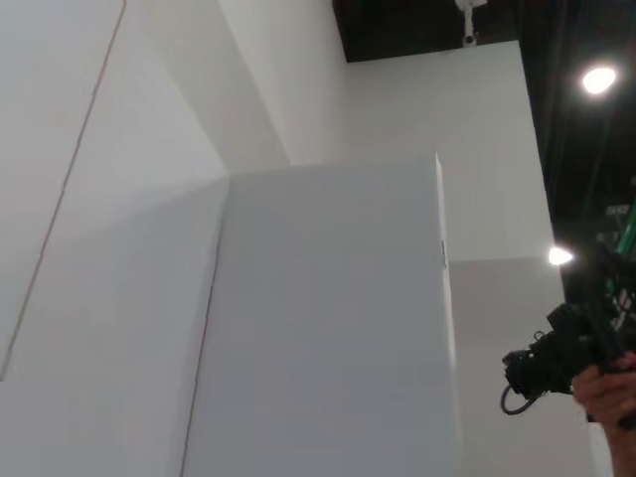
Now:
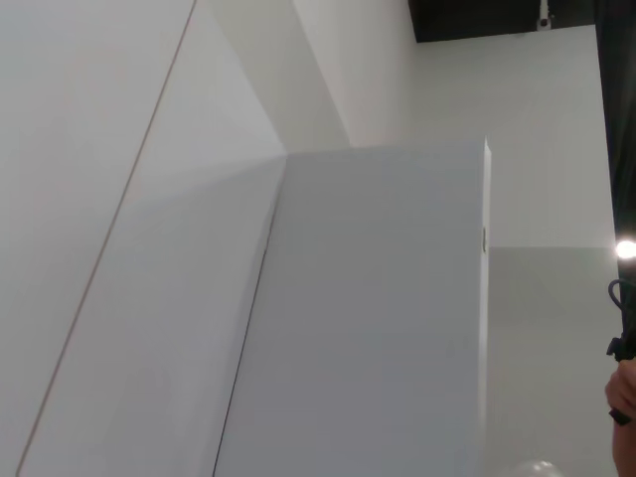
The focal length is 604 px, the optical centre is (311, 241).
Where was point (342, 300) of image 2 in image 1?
[300, 327]
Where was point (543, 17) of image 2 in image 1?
[468, 34]
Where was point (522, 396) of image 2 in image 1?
[476, 410]
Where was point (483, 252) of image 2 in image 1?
[444, 268]
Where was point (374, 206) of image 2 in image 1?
[326, 225]
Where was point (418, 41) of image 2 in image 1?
[349, 60]
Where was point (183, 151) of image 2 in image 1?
[117, 174]
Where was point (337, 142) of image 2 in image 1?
[278, 162]
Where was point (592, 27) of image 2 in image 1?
[515, 42]
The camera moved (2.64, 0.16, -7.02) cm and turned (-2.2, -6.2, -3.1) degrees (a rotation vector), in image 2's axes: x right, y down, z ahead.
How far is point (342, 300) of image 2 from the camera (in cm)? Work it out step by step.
Match in image 1: (300, 327)
Lens distortion: small
Without the rotation = (300, 327) rotated by (2.2, 6.2, 3.1) degrees = (361, 305)
Parallax in x = 361 - 342 = 19 px
Pixels from centre = 361 - 311 = 50 px
Depth = (focal length * move right - pixels from centre * move ahead) / parallax = (604 * 2.64 - 50 * (-7.02)) / 19 = (1594.56 - (-351)) / 19 = 1945.56 / 19 = 102.4 cm
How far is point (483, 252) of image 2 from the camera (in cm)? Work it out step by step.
Match in image 1: (444, 268)
Lens distortion: small
Without the rotation = (444, 268) rotated by (2.2, 6.2, 3.1) degrees = (513, 254)
Parallax in x = 513 - 483 = 30 px
Pixels from centre = 513 - 311 = 202 px
Depth = (focal length * move right - pixels from centre * move ahead) / parallax = (604 * 2.64 - 202 * (-7.02)) / 30 = (1594.56 - (-1418.04)) / 30 = 3012.6 / 30 = 100.4 cm
